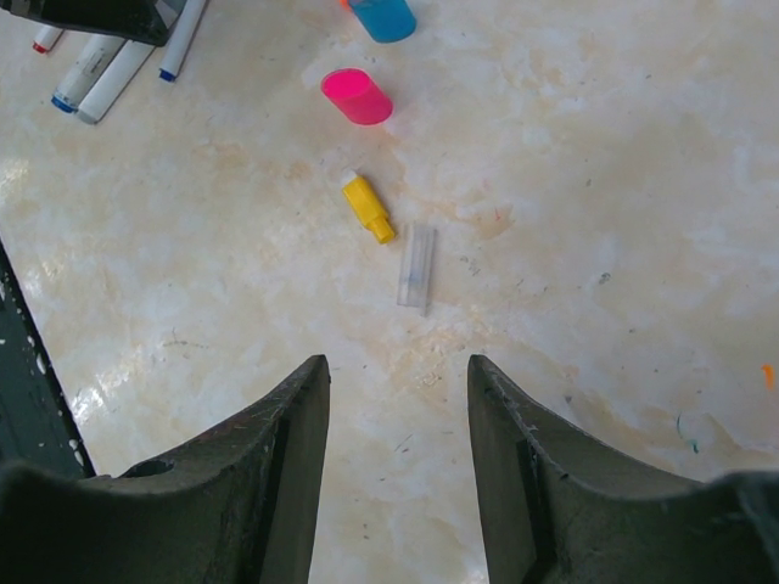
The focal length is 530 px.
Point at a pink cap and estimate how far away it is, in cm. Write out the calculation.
Pixel: (349, 88)
Edge pixels: (333, 72), (382, 121)
Apparent size = sqrt((382 - 333)^2 + (121 - 72)^2) = 69 px
True size: about 3.5 cm
Distance from the camera = focal length * true size / apparent size = 530 * 3.5 / 69 = 26.9 cm
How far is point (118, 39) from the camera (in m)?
0.335
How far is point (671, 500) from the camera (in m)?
0.042
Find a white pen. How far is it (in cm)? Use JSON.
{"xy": [178, 48], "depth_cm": 31.8}
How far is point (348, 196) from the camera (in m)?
0.265
